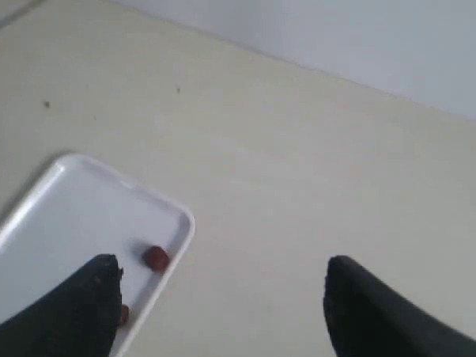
How far is it, along the gripper's heading, from the fingertips to the tray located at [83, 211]? -> 31.5 cm
Does the tray lie left or right of the jaws? -> left
